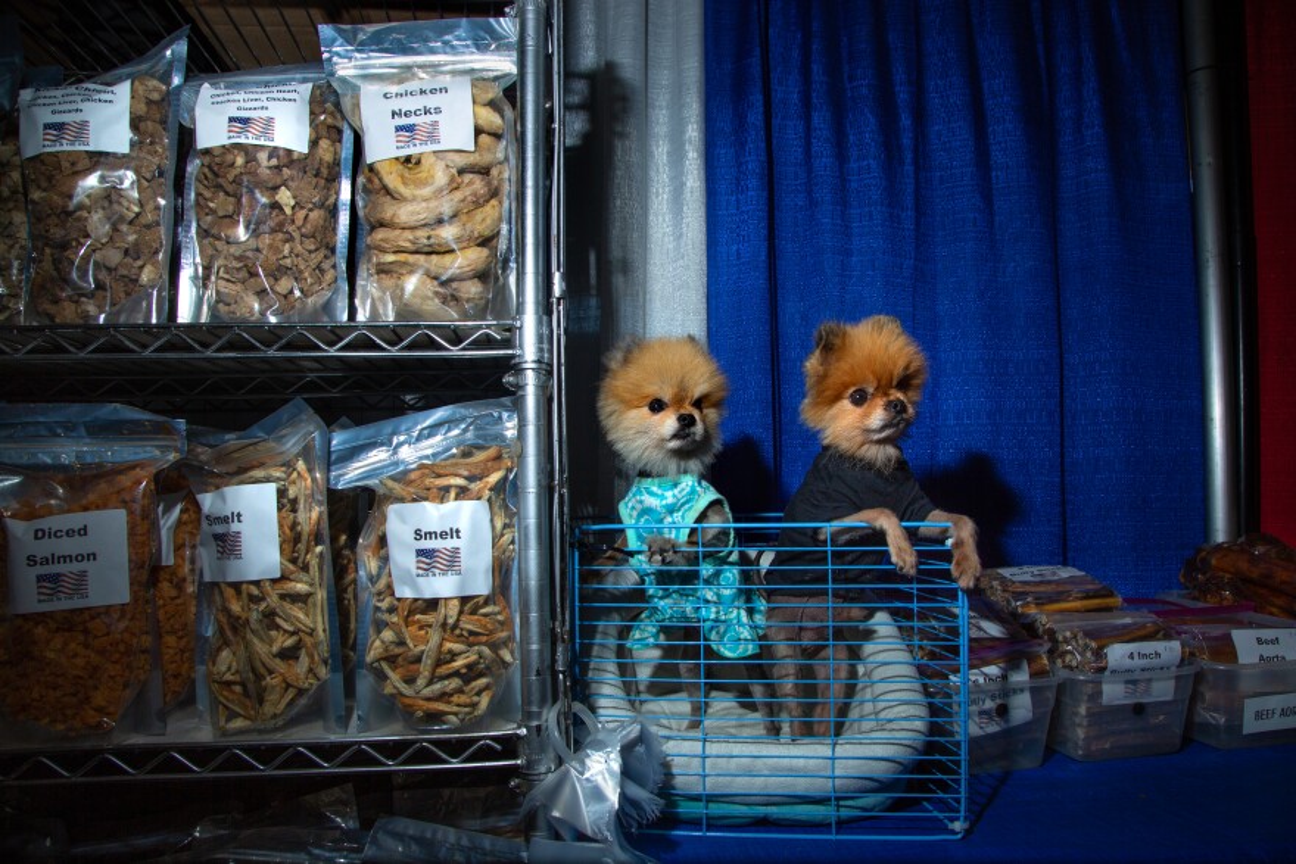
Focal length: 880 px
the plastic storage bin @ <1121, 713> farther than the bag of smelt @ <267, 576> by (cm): 17
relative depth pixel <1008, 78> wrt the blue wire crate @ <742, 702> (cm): 18
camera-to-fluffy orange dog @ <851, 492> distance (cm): 90
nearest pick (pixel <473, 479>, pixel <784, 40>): pixel <473, 479>
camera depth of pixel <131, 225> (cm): 80
